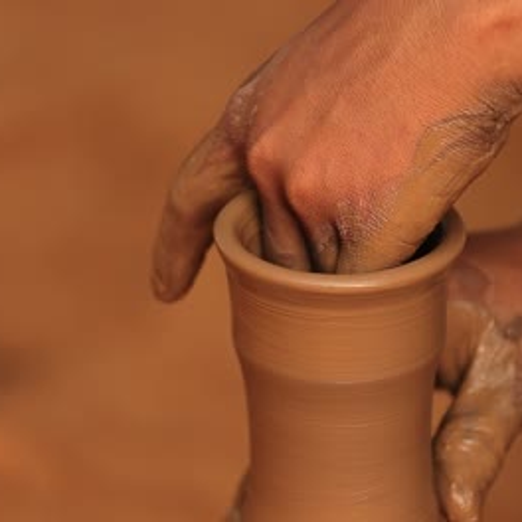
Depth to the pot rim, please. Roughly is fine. About 27 inches
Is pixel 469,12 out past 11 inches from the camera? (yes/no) Yes
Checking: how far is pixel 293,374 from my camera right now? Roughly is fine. About 28 inches
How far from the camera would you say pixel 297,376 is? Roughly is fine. About 28 inches
